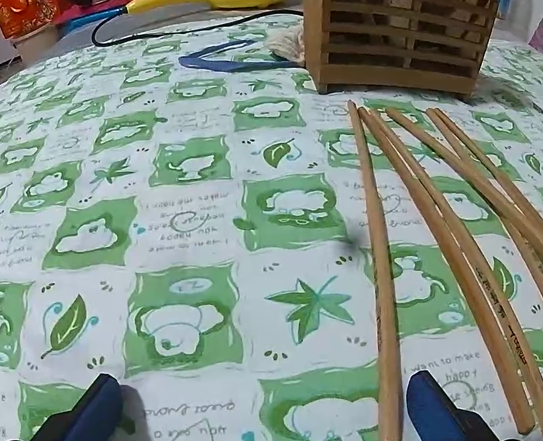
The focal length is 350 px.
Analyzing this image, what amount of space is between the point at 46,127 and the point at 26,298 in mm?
177

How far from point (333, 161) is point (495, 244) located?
0.097m

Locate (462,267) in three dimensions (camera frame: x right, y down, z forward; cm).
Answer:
(8.4, 1.8, 13.8)

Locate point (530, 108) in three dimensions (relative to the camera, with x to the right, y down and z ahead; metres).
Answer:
(0.256, -0.125, 0.270)

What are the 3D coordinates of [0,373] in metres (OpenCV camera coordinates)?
(-0.112, 0.057, 0.102)

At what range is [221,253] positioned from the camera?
0.475 ft

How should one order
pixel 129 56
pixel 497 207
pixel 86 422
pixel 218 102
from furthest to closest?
pixel 129 56 → pixel 218 102 → pixel 497 207 → pixel 86 422

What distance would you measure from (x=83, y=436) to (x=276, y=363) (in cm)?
6.8

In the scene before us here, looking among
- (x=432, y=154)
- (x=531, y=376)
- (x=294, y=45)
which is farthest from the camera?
(x=294, y=45)

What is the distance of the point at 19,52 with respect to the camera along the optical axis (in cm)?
135.8

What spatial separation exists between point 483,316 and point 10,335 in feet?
0.659

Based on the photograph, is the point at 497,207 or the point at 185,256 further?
the point at 497,207

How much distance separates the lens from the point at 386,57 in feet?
0.799

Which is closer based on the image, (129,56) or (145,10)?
(129,56)

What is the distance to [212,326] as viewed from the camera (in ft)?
0.398

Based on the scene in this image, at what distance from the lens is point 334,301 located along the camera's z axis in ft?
0.425

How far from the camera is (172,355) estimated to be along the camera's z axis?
0.113 metres

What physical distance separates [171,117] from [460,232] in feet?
0.619

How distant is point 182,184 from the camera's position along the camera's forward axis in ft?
0.579

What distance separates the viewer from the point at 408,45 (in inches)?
9.11

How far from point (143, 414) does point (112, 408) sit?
0.037ft

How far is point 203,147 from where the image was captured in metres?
0.199

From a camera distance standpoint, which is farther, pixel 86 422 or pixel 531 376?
pixel 531 376
